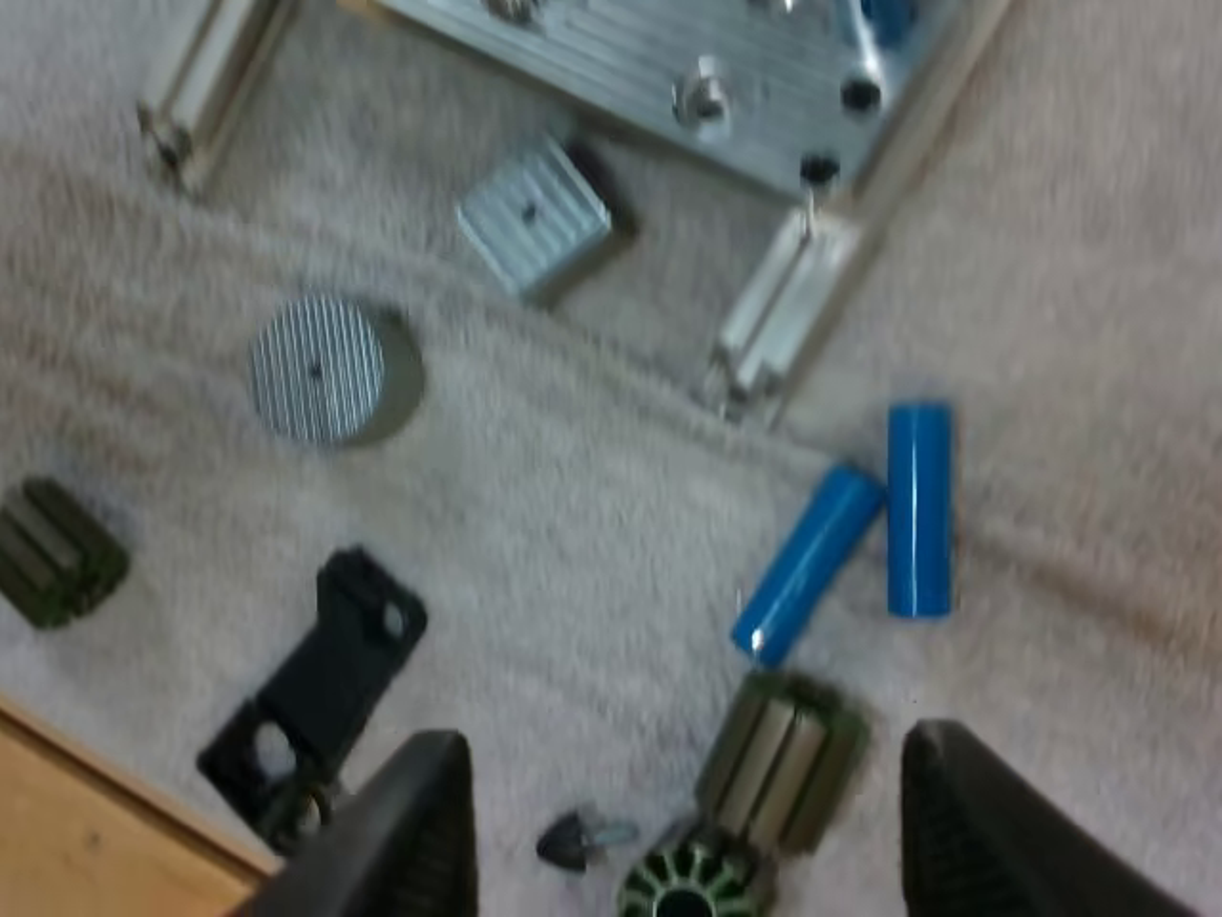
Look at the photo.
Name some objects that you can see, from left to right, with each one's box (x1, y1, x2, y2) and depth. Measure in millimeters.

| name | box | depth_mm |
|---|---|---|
| wooden board | [0, 699, 277, 917] | 431 |
| black plastic bracket | [197, 548, 428, 856] | 405 |
| round metal cylinder | [250, 294, 424, 447] | 377 |
| metal plate with holes | [363, 0, 972, 199] | 308 |
| metal plate with holes | [456, 138, 617, 300] | 357 |
| round metal cylinder | [697, 672, 867, 856] | 326 |
| blue cylinder | [731, 466, 886, 669] | 342 |
| blue cylinder | [888, 403, 955, 619] | 335 |

